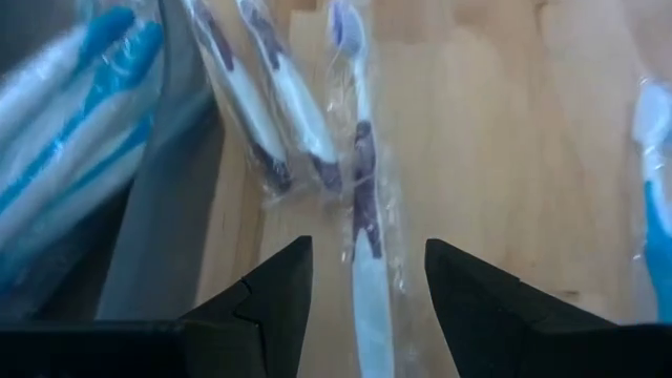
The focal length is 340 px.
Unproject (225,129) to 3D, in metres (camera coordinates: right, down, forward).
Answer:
(-0.051, -0.028, 0.151)

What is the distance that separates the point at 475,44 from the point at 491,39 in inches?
0.40

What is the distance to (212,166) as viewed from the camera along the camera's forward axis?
14.4 cm

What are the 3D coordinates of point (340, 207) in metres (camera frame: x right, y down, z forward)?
(0.001, 0.006, 0.139)

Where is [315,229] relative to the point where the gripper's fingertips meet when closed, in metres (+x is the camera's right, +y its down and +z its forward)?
(-0.019, -0.004, 0.026)

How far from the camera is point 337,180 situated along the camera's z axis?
0.471ft

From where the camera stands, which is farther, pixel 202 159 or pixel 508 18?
pixel 508 18

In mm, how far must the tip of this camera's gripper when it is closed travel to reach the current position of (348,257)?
24

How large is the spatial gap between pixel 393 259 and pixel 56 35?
0.205m

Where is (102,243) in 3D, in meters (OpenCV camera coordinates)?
(-0.092, 0.020, 0.131)

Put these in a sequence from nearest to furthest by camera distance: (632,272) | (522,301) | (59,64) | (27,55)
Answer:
(522,301) < (59,64) < (632,272) < (27,55)

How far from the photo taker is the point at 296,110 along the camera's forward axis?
0.140 m

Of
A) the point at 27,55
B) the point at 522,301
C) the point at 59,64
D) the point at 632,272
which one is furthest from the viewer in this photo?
the point at 27,55

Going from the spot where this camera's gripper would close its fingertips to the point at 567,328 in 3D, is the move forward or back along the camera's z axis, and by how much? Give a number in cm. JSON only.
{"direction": "back", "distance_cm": 5.4}

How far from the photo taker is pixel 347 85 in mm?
163

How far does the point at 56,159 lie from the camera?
0.340 ft

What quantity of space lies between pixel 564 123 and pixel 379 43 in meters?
0.095

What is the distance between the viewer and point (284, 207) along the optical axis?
0.139 m

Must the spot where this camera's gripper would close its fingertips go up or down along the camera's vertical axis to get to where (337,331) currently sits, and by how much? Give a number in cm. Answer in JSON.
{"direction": "down", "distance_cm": 3.1}

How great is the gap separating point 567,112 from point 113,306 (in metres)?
0.204

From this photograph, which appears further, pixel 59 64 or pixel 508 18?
pixel 508 18

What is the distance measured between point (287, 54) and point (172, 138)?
0.238 ft

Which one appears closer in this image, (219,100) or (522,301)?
(522,301)

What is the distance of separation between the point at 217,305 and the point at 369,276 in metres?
0.069

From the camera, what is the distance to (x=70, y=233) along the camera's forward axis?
0.116 m

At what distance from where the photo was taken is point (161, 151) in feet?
0.424

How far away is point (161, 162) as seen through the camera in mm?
130
